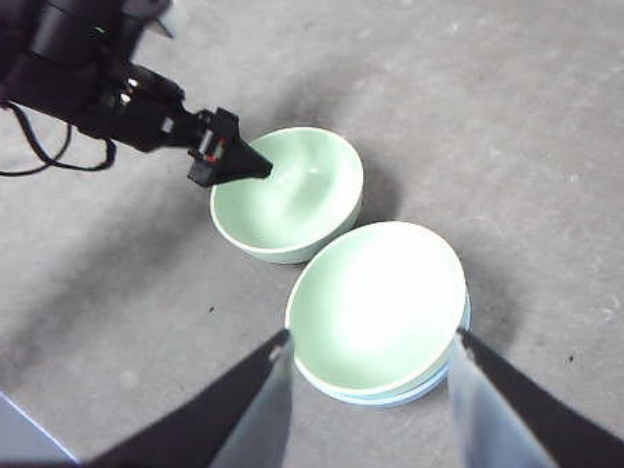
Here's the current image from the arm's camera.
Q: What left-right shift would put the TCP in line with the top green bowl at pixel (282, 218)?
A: left by 8.4 cm
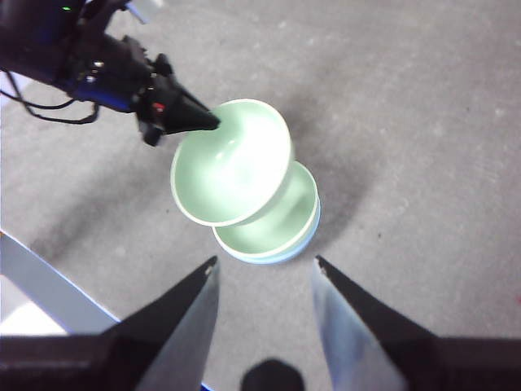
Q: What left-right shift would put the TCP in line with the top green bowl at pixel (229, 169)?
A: left by 4.3 cm
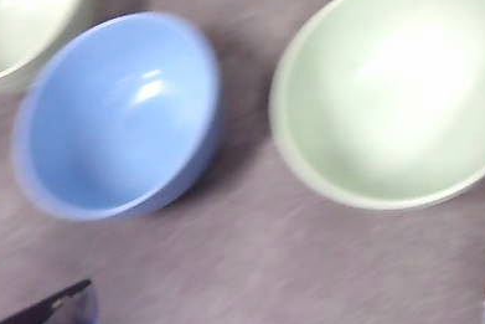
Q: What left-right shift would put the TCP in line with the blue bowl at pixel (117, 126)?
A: left by 12.7 cm
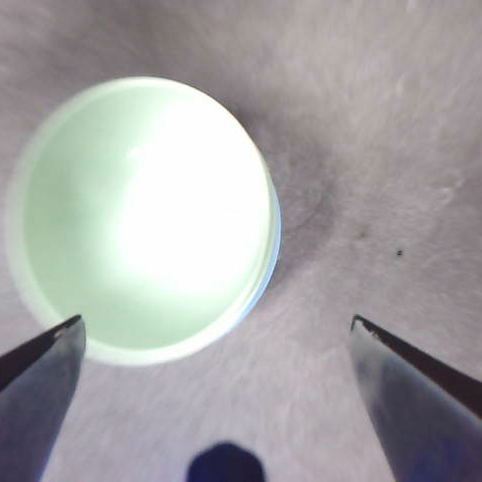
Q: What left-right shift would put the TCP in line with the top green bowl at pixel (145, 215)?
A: left by 4.7 cm
